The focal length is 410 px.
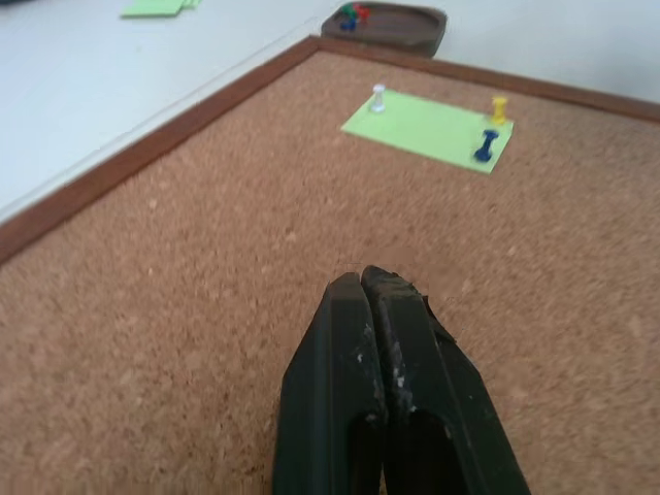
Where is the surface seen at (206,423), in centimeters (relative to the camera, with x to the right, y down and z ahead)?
(-3.3, 4.6, 10.6)

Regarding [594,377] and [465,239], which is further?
[465,239]

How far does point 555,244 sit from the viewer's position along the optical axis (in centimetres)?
14.8

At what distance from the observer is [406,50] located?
0.292 meters

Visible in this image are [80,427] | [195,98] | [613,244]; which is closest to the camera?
[80,427]

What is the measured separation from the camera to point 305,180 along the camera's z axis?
175 mm

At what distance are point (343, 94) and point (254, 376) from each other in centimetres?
17.2

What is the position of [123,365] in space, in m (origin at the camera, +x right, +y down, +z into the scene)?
(-0.061, 0.034, 0.117)

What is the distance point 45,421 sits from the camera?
10.6 cm

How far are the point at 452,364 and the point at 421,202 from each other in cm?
10.7

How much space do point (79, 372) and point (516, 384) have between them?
4.88 inches

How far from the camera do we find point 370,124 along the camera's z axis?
206mm

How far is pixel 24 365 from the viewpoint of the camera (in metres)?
0.117

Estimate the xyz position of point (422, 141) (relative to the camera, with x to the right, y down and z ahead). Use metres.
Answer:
(0.043, -0.052, 0.195)

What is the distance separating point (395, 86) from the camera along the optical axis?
0.775 feet

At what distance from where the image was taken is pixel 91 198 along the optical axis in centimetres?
16.9

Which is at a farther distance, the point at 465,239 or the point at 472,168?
the point at 472,168

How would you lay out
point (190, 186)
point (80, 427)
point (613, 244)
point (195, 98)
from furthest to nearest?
1. point (195, 98)
2. point (190, 186)
3. point (613, 244)
4. point (80, 427)

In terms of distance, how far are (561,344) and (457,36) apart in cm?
28.8

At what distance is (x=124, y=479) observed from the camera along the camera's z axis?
0.097 m

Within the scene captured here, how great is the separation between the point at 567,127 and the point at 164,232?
199 mm

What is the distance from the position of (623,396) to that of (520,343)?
0.029 m

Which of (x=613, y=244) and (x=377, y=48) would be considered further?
(x=377, y=48)
